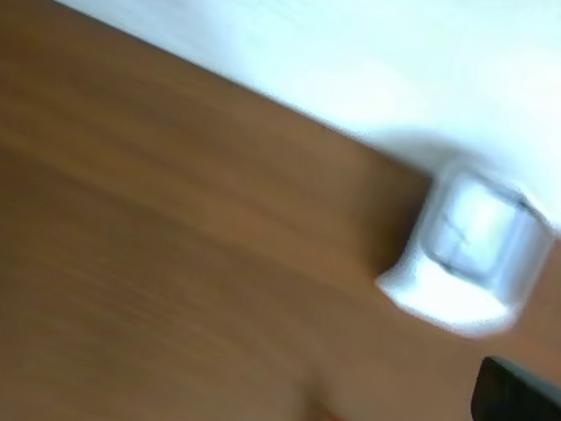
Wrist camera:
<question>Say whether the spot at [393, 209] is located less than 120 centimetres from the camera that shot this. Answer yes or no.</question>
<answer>Yes.</answer>
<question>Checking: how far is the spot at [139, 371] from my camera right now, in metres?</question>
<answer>0.404 metres.</answer>
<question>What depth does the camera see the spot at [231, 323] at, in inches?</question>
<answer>17.2 inches.</answer>
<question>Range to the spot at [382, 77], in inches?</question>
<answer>17.1 inches.</answer>
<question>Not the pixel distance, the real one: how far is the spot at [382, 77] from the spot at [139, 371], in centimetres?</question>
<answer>31.7 centimetres.</answer>
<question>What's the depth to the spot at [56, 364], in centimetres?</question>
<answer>38.7 centimetres.</answer>
